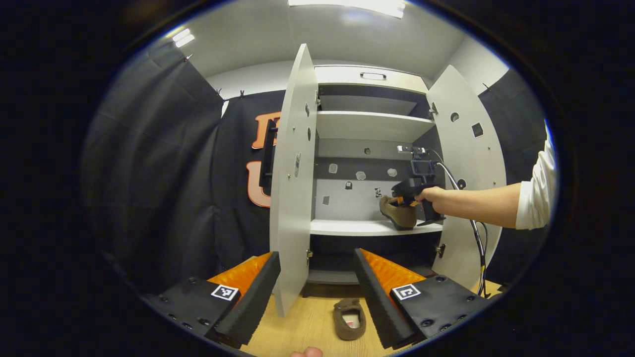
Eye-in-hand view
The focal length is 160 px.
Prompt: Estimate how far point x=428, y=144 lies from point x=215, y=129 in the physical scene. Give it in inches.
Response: 52.8 inches

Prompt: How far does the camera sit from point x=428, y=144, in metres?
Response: 0.564 metres

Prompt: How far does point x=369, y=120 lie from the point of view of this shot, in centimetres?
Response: 56.7 centimetres

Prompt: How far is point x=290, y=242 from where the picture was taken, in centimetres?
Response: 26.8 centimetres

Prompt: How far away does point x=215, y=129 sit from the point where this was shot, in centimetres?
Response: 96.7 centimetres

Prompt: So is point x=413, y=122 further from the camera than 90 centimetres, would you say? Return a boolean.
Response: False

